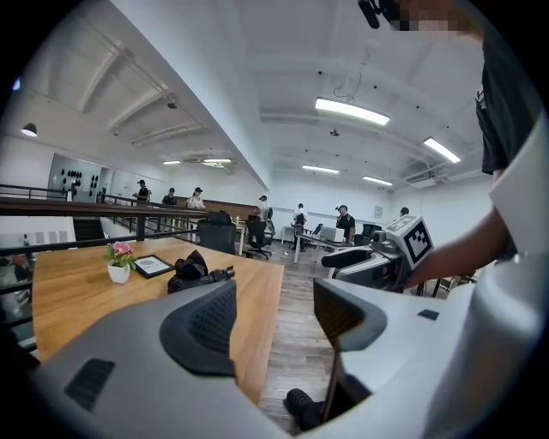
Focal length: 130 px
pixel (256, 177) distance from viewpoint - 3.60m
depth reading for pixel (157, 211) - 0.88m
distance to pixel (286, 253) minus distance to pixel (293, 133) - 0.69m
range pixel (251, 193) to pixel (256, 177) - 1.51m
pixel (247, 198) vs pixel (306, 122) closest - pixel (306, 122)
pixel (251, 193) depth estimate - 5.04m
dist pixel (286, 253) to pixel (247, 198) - 2.62m
